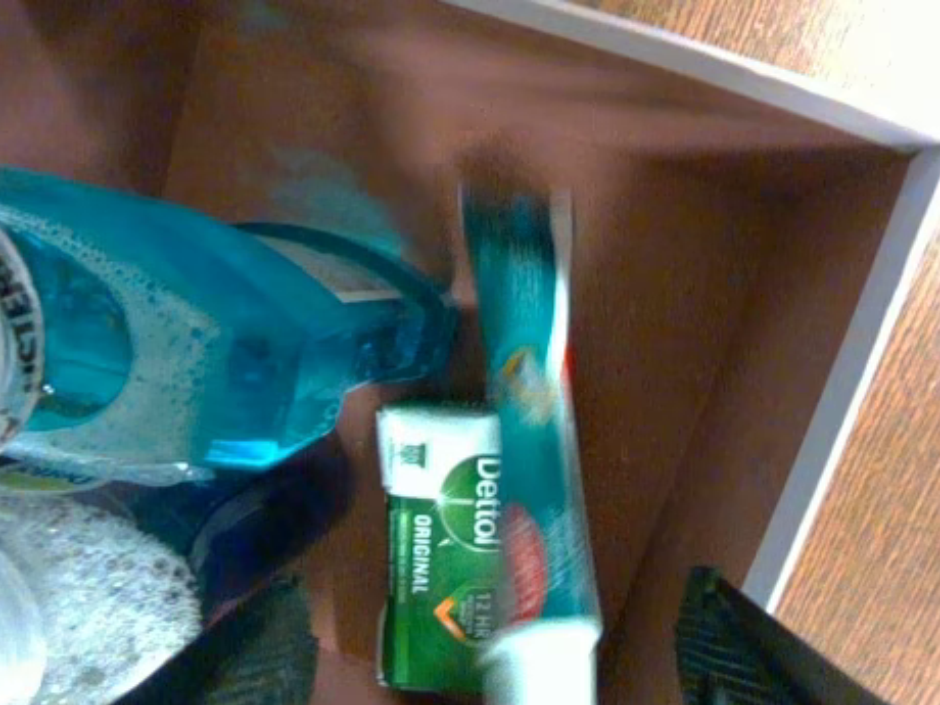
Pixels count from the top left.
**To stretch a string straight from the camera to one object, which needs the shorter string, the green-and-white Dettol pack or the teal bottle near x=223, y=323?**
the teal bottle

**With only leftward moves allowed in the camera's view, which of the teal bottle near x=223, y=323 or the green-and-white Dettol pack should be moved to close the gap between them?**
the green-and-white Dettol pack

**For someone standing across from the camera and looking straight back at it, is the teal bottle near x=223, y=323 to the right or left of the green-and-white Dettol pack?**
right

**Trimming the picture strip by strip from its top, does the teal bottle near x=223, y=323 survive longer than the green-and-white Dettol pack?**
no

